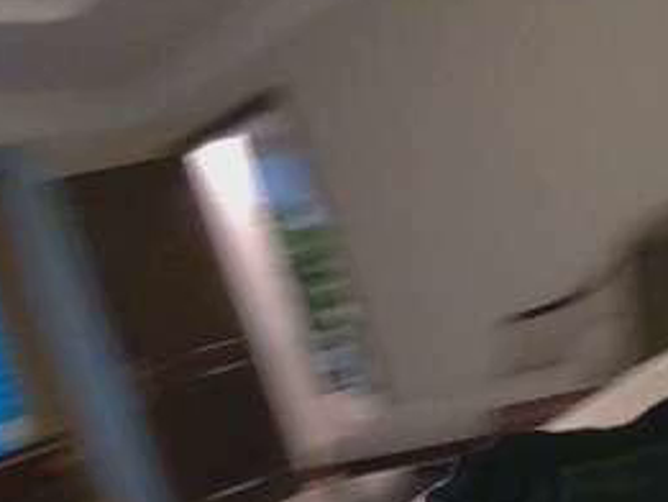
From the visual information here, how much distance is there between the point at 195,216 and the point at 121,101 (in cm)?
68.1

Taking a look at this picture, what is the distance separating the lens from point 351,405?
5.903 metres

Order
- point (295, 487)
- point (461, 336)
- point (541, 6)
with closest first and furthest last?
1. point (541, 6)
2. point (461, 336)
3. point (295, 487)

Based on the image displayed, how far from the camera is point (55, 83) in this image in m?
4.930

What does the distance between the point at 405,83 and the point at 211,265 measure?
1.511 metres

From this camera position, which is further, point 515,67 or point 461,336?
point 461,336

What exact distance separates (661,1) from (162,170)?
8.829 ft

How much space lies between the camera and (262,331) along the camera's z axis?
538.4 cm

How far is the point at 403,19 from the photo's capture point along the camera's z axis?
14.420 ft

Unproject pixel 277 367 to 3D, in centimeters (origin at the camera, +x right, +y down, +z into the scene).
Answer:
(-29.2, 62.9, 537.4)

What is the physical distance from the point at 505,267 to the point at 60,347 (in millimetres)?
2341

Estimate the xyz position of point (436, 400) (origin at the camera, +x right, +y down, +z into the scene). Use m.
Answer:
(0.416, 0.605, 3.986)

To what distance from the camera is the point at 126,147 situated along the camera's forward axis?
5.274 metres

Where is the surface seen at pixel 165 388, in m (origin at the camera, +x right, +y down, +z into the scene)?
(-0.825, 0.684, 4.996)

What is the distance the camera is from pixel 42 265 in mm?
5137

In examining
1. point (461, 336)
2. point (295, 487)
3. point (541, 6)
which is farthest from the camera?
point (295, 487)

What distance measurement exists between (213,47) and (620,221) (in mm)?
2240

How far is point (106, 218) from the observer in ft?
16.603

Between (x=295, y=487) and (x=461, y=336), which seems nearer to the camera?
(x=461, y=336)

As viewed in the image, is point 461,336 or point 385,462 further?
point 461,336

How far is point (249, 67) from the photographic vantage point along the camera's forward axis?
16.571 ft

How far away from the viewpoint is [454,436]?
12.072 ft

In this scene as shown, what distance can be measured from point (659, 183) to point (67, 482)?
2.383 metres
